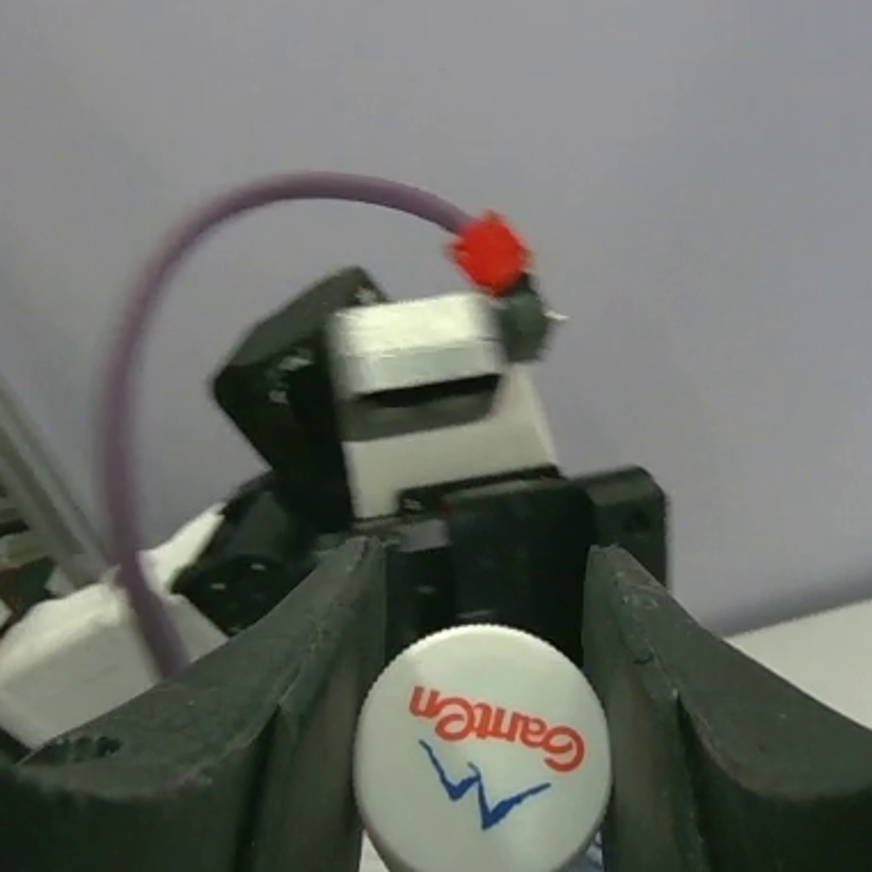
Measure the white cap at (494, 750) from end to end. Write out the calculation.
Physical size ≈ 3.2 cm
Opposite edges: (384, 861), (577, 668)
Apparent size = sqrt((577 - 384)^2 + (861 - 668)^2) = 273 px
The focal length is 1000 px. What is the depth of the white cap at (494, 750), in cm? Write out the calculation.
Distance = focal length * physical size / apparent size = 1000 * 3.2 / 273 = 11.7 cm
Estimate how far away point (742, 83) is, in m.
0.607
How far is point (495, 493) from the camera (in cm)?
27.7
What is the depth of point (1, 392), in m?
0.670
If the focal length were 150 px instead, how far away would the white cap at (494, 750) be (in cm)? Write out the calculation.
Distance = focal length * physical size / apparent size = 150 * 3.2 / 273 = 1.8 cm
